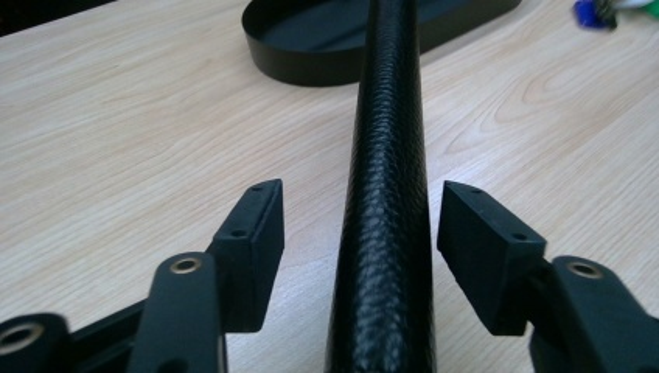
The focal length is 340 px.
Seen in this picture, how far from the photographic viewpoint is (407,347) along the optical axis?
0.066 metres

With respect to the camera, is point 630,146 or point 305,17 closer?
point 630,146

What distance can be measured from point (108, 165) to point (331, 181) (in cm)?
15.8

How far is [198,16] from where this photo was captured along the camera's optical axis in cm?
37.8

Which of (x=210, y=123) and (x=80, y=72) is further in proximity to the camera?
(x=80, y=72)

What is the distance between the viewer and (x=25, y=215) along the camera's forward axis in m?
0.211

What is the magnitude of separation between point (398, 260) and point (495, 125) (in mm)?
182

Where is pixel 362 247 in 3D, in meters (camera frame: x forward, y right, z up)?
(0.081, 0.008, -0.015)

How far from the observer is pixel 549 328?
0.206 ft

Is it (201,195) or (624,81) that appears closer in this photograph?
(201,195)

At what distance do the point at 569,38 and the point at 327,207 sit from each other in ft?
0.848

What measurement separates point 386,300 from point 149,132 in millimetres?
240

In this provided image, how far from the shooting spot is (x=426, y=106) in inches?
9.54

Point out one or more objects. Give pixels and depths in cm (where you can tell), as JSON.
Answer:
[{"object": "black oval tray", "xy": [311, 47]}, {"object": "long black textured case", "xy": [386, 193], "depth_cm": 9.0}]

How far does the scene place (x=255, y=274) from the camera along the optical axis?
76 millimetres

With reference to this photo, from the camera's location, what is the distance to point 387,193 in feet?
0.294

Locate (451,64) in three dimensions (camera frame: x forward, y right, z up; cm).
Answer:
(27.2, 9.8, 9.9)

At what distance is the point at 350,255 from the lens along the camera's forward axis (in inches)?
3.21
